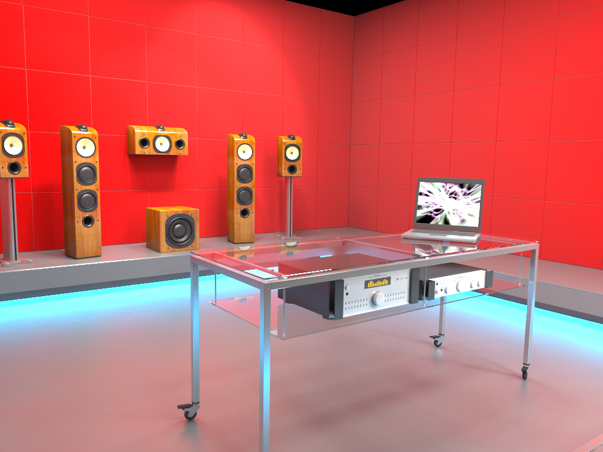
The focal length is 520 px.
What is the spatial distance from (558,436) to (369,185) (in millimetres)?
4279

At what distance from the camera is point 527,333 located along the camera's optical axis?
2555 mm

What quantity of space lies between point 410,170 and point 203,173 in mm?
2178

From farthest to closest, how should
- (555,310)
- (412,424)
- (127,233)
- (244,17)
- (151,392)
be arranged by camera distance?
1. (244,17)
2. (127,233)
3. (555,310)
4. (151,392)
5. (412,424)

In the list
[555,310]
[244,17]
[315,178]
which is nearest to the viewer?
[555,310]

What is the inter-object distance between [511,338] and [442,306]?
56cm

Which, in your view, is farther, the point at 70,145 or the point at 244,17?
the point at 244,17

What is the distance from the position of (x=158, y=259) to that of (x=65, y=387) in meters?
1.91

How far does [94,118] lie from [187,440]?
136 inches

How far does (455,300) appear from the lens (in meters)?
2.19

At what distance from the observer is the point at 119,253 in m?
4.39

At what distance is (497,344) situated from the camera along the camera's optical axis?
3063 millimetres

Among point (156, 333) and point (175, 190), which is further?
point (175, 190)

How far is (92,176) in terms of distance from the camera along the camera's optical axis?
411 cm

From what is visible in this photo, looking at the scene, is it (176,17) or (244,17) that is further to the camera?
(244,17)

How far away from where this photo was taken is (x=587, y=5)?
4029mm

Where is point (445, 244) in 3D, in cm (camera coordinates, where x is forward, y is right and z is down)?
(233, 64, 8)

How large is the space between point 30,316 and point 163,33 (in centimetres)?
282

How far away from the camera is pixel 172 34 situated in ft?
16.1

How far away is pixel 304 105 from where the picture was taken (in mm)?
5877

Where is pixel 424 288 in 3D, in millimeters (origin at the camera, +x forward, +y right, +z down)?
(2093, 492, 249)

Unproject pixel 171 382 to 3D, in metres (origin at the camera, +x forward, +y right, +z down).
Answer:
(2.47, -0.62, 0.74)

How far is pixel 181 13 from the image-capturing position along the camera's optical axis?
4.94 meters
